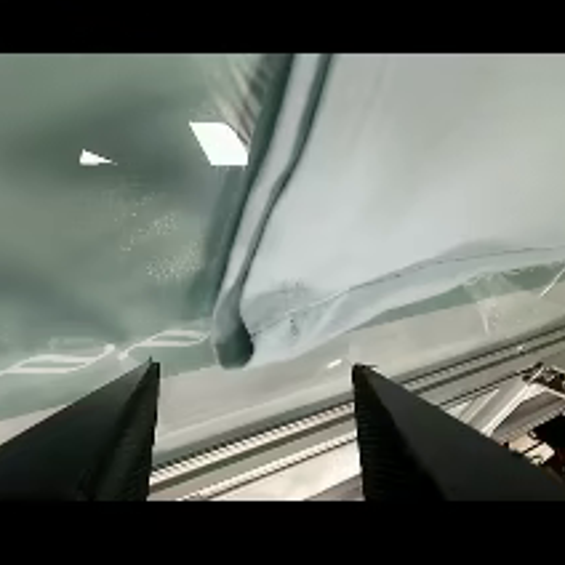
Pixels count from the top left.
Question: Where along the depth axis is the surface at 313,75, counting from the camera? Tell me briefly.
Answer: Roughly 14.9 cm from the viewpoint.

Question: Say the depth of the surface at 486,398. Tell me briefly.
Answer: It's 46.1 cm away.

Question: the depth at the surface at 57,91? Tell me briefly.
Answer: 11.8 cm, roughly.

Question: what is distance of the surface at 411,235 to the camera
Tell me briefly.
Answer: Looks like 23.1 cm.

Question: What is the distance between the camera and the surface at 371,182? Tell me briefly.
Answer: I'd estimate 19.3 cm.

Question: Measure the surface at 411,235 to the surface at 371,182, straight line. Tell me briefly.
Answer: 4.4 cm or so.

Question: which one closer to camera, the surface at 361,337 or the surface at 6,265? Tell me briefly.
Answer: That's the surface at 6,265.

